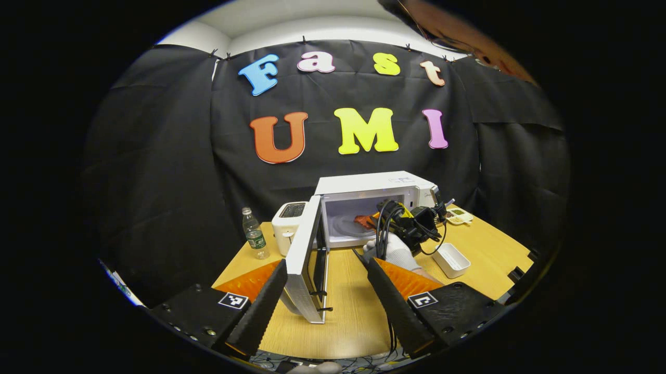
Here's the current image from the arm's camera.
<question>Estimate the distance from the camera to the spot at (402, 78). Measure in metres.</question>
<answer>0.762 metres</answer>
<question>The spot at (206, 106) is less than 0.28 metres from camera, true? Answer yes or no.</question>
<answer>no</answer>
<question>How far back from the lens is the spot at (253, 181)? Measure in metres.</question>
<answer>0.806 metres</answer>
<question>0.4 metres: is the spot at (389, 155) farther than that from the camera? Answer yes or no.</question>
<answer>yes</answer>
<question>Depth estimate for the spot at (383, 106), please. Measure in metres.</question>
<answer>0.811 metres</answer>
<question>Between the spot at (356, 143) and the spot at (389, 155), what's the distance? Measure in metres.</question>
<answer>0.201 metres</answer>
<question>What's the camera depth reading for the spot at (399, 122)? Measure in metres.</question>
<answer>0.832 metres</answer>
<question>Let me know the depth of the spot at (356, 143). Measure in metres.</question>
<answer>0.844 metres</answer>
